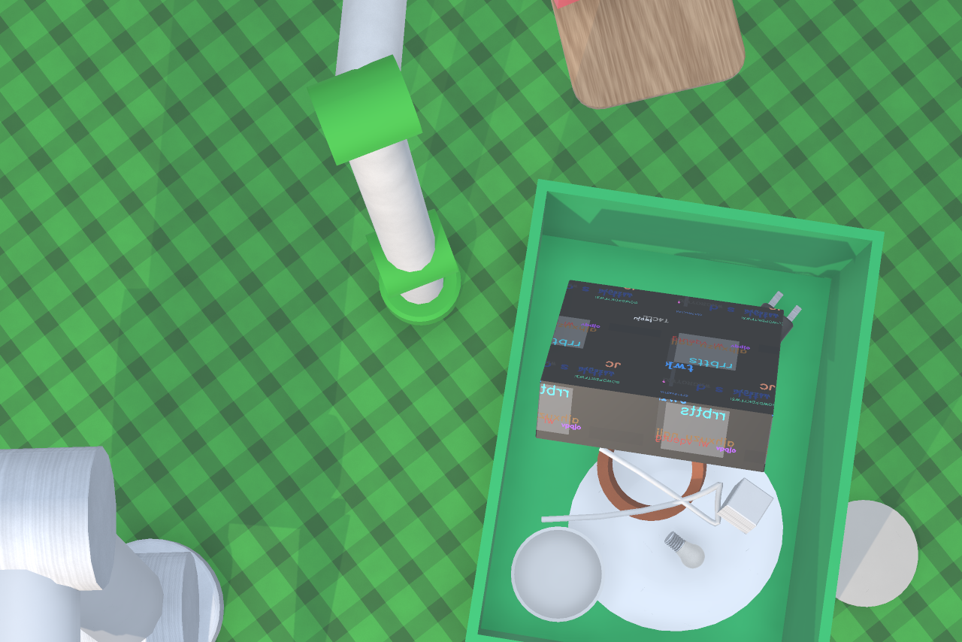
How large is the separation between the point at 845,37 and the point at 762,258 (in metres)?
0.253

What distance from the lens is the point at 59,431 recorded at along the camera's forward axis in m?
1.907

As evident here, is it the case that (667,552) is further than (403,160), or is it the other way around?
(667,552)

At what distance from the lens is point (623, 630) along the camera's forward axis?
1.873 metres

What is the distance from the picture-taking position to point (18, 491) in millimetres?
1339

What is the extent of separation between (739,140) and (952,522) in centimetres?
41.9

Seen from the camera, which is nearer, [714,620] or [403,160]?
[403,160]

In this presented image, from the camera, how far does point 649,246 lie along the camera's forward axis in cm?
189.3

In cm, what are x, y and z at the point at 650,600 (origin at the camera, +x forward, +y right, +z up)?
(184.0, 15.7, -25.9)

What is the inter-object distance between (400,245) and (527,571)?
36.9 centimetres

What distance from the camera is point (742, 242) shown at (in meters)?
1.800

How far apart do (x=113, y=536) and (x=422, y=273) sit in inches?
16.13

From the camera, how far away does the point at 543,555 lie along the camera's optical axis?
5.999ft

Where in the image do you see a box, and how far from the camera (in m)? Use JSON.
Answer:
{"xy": [661, 375], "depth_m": 1.667}

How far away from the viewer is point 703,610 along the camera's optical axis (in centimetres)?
183.8

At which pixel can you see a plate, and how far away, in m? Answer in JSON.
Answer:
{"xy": [655, 567], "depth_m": 1.839}

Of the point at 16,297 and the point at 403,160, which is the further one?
the point at 16,297

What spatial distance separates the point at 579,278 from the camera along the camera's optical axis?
1.917 m

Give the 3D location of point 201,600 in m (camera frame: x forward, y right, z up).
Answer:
(1.850, -0.260, -0.260)
